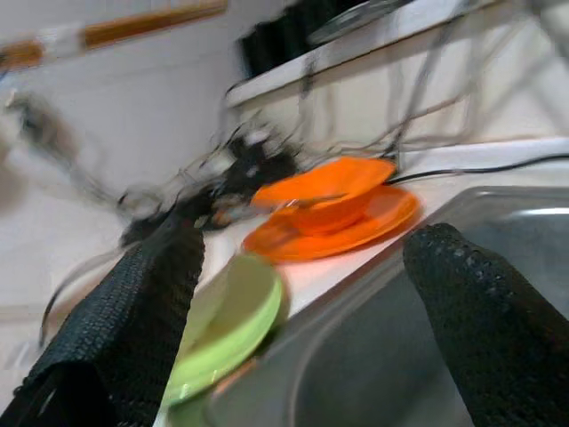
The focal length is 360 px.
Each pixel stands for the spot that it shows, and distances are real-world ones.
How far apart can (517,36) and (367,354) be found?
38.0 centimetres

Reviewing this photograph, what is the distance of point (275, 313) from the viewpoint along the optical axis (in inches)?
11.48

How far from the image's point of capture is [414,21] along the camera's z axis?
17.62 inches

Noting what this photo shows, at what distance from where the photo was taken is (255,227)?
1.892 feet

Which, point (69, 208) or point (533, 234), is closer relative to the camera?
point (533, 234)

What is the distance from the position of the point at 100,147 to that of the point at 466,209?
0.712 meters

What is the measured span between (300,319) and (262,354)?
4.5cm

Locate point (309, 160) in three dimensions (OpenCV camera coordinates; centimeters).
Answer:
(5.7, -10.6, 76.0)

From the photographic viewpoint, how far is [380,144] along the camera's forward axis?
58.1 centimetres

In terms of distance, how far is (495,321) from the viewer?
0.067 meters

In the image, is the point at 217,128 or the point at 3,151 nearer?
the point at 3,151

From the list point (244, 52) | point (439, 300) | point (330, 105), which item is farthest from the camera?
point (244, 52)

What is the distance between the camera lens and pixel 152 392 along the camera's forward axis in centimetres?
7.0

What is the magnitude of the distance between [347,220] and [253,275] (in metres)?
0.130

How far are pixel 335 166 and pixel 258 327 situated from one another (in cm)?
30.9

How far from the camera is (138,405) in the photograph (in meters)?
0.065

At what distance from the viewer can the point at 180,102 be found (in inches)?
33.53

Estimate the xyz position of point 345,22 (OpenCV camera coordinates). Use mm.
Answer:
(85, -255, 482)

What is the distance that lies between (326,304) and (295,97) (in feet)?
1.795

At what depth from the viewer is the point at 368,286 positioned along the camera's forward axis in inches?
12.46

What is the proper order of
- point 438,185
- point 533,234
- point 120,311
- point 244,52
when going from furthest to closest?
1. point 244,52
2. point 438,185
3. point 533,234
4. point 120,311

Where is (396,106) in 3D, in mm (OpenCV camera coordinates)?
(175, -162, 552)

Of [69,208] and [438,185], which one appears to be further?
[69,208]
